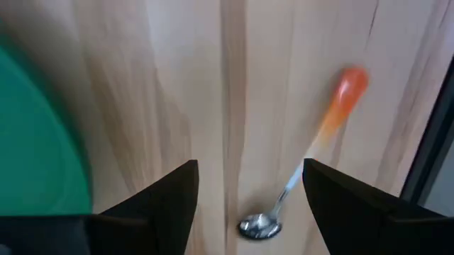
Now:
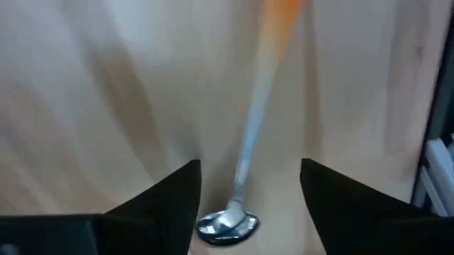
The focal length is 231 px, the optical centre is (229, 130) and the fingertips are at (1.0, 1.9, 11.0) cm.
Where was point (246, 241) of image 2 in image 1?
[268, 239]
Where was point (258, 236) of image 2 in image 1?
[277, 238]
